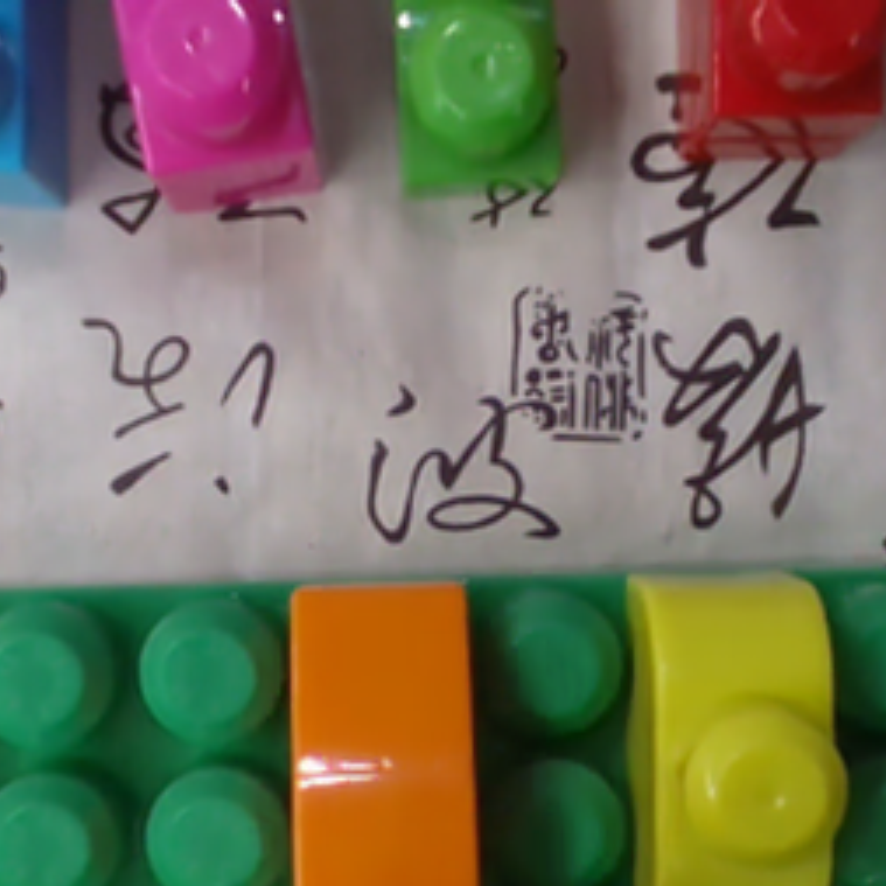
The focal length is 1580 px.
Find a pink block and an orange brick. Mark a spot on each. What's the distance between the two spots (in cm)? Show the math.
Pink block: pixel (215, 75), depth ≈ 26.6 cm
Orange brick: pixel (379, 635), depth ≈ 24.3 cm
Offset in the image plane ≈ 9.8 cm
Depth offset = 26.6 - 24.3 = 2.3 cm
Distance = √(offset in the image plane² + depth offset²) = √(9.8² + 2.3²) = 10.1 cm
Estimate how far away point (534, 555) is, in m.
0.325
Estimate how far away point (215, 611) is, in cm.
29.2
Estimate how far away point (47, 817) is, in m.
0.291
